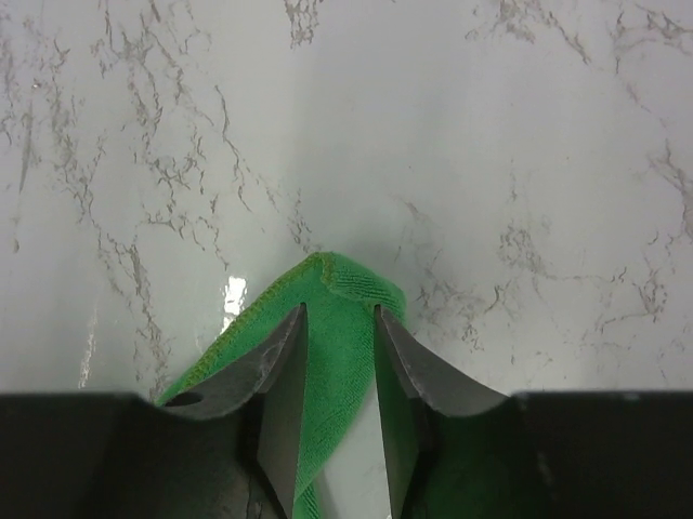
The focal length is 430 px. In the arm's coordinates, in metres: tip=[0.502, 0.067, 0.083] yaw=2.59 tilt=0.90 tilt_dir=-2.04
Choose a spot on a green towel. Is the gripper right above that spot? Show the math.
Green towel: pixel (340, 291)
Going straight down, the gripper lands at: (349, 310)
Gap right in the image: about -0.004 m
Gap up in the image: about 0.008 m
Image right, in the arm's axes = (cos(yaw), sin(yaw)) = (cos(2.59), sin(2.59)) = (-0.852, 0.524)
Image up, in the arm's axes = (-sin(yaw), cos(yaw)) = (-0.524, -0.852)
Move = gap right * image right + gap up * image up = -0.004 * (-0.852, 0.524) + 0.008 * (-0.524, -0.852) = (-0.001, -0.009) m
Goal = tip + move = (0.502, 0.067) + (-0.001, -0.009) = (0.501, 0.058) m
Length of the move = sqrt((-0.001)^2 + (-0.009)^2) = 0.009 m
Lined up (within 0.02 m)? 0.009 < 0.02, so yes
